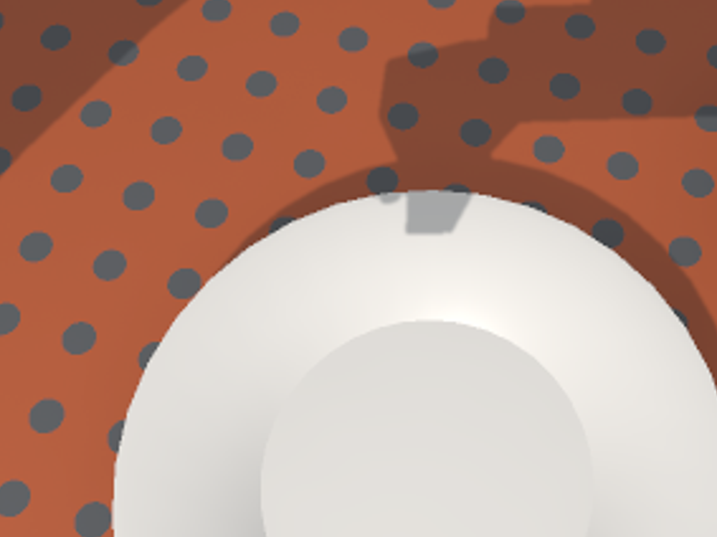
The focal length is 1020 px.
### Looking at this photo, is pixel [29, 1] or the plate seen at [429, 472] farther from where the picture was taken?
(A) pixel [29, 1] (B) the plate seen at [429, 472]
A

### Estimate depth: pixel [563, 487].
(A) 146 millimetres (B) 658 millimetres (C) 242 millimetres (D) 399 millimetres
C

### What's the depth of pixel [619, 343] in this frame?
(A) 133 millimetres (B) 246 millimetres (C) 454 millimetres (D) 72 millimetres
B

### How far back from the lens is pixel [404, 170]?
(A) 1433 millimetres (B) 833 millimetres (C) 484 millimetres (D) 282 millimetres
D

### how far apart the plate seen at [429, 472] and pixel [563, 487]
(A) 17 millimetres (B) 123 millimetres (C) 33 millimetres (D) 63 millimetres
C

### How far from the camera would you say pixel [44, 345] is?
(A) 467 millimetres (B) 272 millimetres
B

### Looking at this photo, what's the depth of pixel [619, 282]?
(A) 158 millimetres (B) 100 millimetres (C) 249 millimetres (D) 64 millimetres
C

### Tell me the distance from the viewpoint to pixel [39, 244].
(A) 284 millimetres (B) 492 millimetres
A

